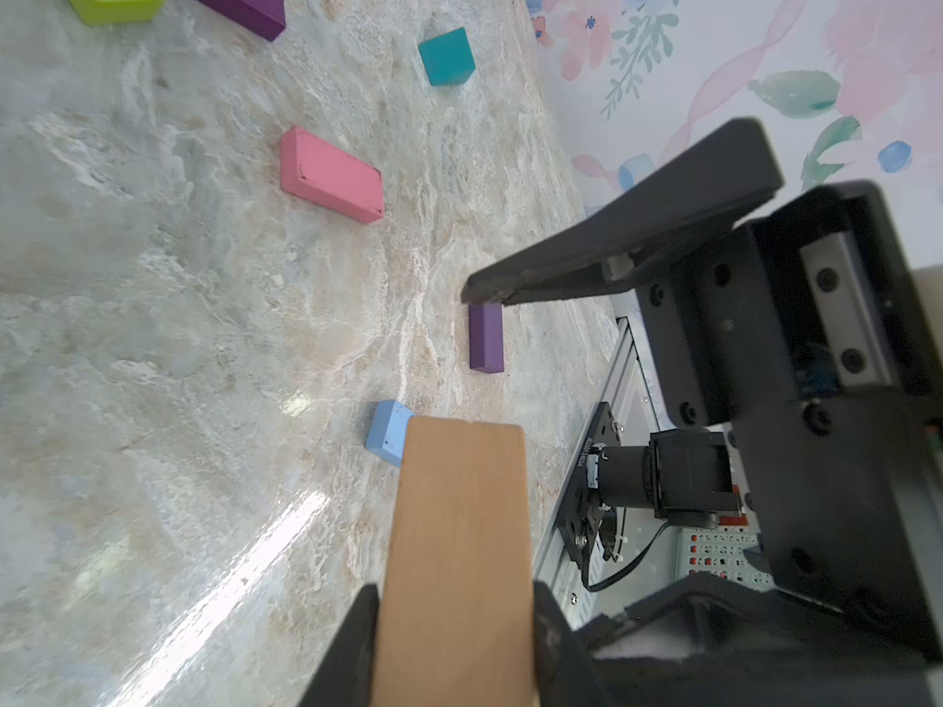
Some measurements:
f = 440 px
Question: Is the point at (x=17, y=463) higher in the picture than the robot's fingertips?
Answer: yes

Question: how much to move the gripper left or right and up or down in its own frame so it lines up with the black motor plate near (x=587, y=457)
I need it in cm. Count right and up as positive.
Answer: [15.1, -23.1]

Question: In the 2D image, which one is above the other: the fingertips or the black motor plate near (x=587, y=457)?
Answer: the black motor plate near (x=587, y=457)

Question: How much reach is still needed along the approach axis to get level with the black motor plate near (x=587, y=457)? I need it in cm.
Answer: 32.4

